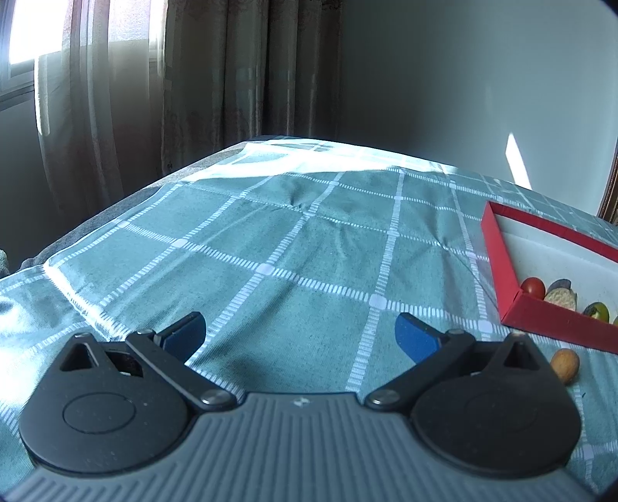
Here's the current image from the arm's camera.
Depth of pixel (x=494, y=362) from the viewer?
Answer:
66 mm
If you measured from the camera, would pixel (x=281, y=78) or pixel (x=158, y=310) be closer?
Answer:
Pixel (x=158, y=310)
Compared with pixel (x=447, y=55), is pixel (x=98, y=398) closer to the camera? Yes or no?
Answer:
Yes
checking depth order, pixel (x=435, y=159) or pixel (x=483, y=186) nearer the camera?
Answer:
Pixel (x=483, y=186)
